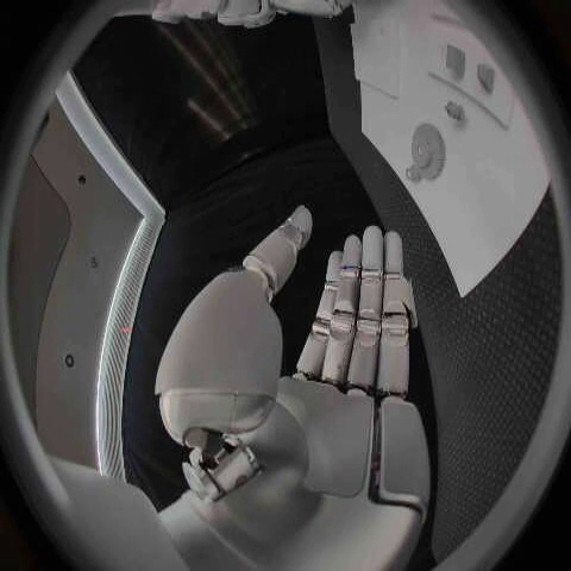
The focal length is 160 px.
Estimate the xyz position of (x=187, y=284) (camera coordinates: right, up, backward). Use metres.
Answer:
(-0.722, 0.003, -1.018)

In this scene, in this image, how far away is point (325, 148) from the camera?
3.884 ft

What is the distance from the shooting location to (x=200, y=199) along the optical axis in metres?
1.35

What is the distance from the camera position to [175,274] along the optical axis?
3.570ft

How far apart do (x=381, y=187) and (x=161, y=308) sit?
143.5 cm

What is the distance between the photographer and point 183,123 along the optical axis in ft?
2.68

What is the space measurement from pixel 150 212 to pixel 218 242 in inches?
38.85

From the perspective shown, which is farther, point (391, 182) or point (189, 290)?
point (189, 290)

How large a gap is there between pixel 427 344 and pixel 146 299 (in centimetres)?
175.2

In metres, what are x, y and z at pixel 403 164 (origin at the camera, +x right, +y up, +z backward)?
(0.196, 0.164, -0.203)

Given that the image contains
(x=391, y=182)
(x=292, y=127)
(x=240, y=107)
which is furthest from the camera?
(x=292, y=127)

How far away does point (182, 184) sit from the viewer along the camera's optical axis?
4.233 ft

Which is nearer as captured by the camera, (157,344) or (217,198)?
(157,344)

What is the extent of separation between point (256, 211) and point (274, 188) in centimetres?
20.8

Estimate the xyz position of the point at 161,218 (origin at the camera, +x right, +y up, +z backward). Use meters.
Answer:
(-1.350, 0.571, -1.338)

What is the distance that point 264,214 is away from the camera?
106.1 cm

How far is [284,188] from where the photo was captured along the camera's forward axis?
111.0 centimetres

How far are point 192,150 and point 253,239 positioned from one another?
2.951 feet

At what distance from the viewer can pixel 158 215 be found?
1.31 m

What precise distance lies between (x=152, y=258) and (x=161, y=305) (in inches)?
19.91

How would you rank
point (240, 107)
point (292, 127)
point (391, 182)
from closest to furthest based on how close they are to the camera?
1. point (391, 182)
2. point (240, 107)
3. point (292, 127)

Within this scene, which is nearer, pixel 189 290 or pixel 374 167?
pixel 374 167

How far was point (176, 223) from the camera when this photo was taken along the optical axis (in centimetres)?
131.9
